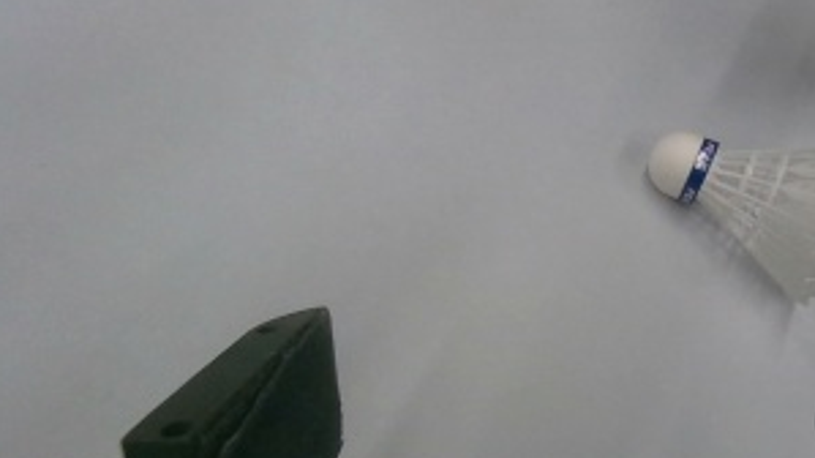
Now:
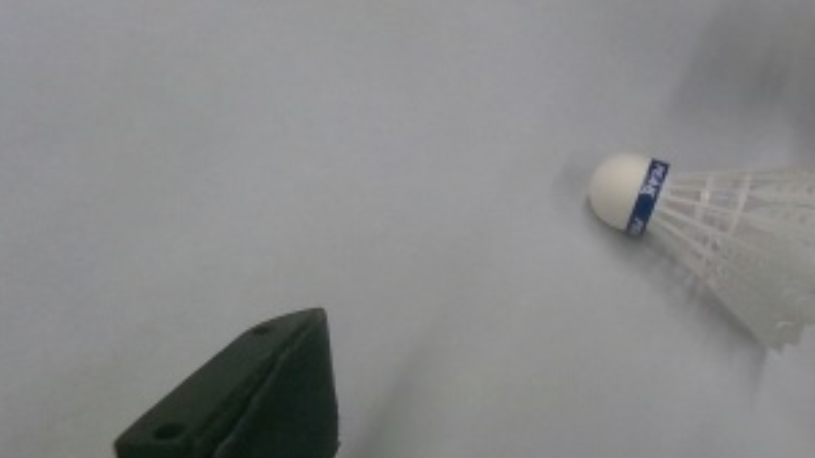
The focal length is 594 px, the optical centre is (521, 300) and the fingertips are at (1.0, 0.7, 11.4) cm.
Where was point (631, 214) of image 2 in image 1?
[684, 184]
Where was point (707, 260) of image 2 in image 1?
[747, 225]
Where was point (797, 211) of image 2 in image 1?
out of view
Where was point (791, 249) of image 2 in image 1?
out of view
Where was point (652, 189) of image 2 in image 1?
[704, 164]
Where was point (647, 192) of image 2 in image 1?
[699, 166]
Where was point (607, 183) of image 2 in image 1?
[665, 157]
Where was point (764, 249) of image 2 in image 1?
[797, 216]
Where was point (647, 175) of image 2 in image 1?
[699, 152]
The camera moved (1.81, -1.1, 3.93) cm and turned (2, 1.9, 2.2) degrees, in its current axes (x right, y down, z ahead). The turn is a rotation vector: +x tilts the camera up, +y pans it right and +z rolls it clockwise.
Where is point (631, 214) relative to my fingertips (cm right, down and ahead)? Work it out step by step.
Match in image 1: (684, 184)
Lens distortion: small
With the camera's turn undone = (684, 184) rotated by (-2, -1.9, -2.2) degrees = (658, 201)
Disparity in x = 658 − 631 = 27 px
Pixels from centre = 658 − 521 = 137 px
Depth = (focal length × move right − pixels from centre × move ahead) ÷ disparity = (594 × 1.81 − 137 × 3.93) ÷ 27 = (1075.14 − 538.41) ÷ 27 = 536.73 ÷ 27 = 19.9 cm
Right of the camera = (x − centre x) × depth ÷ focal length = (631 − 521) × 19.9 ÷ 594 = 3.7 cm
Down from the camera = (y − centre y) × depth ÷ focal length = (214 − 300) × 19.9 ÷ 594 = -2.9 cm
Offset = (right, down, depth) − fingertips = (3.7, -2.9, 19.9) − (1.0, 0.7, 11.4) = (2.7, -3.6, 8.5) cm
Is that point where the fingertips would close? no
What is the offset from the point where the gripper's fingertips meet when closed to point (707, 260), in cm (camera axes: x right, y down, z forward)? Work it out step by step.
Match in image 1: (747, 225)
Lens distortion: small
With the camera's turn undone = (747, 225) rotated by (-2, -1.9, -2.2) degrees = (721, 239)
Disparity in y = 239 − 260 = -21 px
Pixels from centre = 239 − 300 = -61 px
Depth = (focal length × move down − pixels from centre × move ahead) ÷ disparity = (594 × (-1.1) − (-61) × 3.93) ÷ (-21) = (-653.4 − (-239.73)) ÷ (-21) = -413.67 ÷ (-21) = 19.7 cm
Right of the camera = (x − centre x) × depth ÷ focal length = (707 − 521) × 19.7 ÷ 594 = 6.2 cm
Down from the camera = (y − centre y) × depth ÷ focal length = (260 − 300) × 19.7 ÷ 594 = -1.3 cm
Offset = (right, down, depth) − fingertips = (6.2, -1.3, 19.7) − (1.0, 0.7, 11.4) = (5.2, -2.0, 8.3) cm
Is that point where the fingertips would close? no
